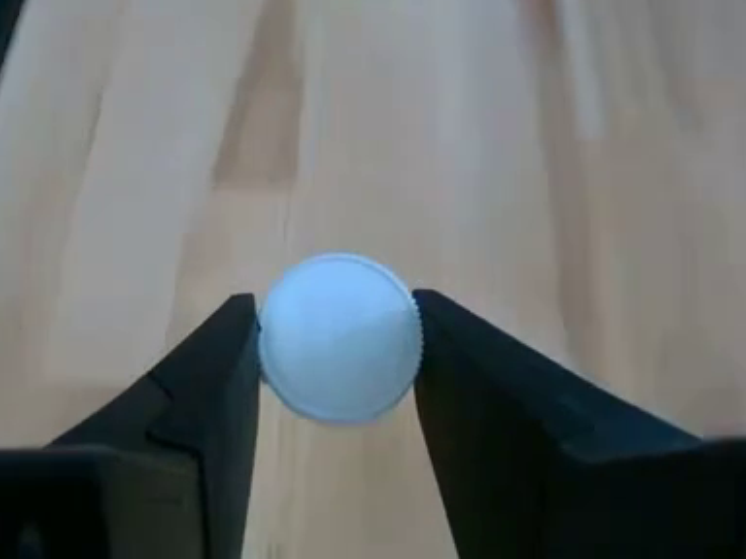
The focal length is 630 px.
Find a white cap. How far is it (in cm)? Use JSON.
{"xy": [339, 315], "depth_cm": 9.9}
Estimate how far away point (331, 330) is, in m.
0.10
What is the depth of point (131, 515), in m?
0.04
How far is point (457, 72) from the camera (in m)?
0.23
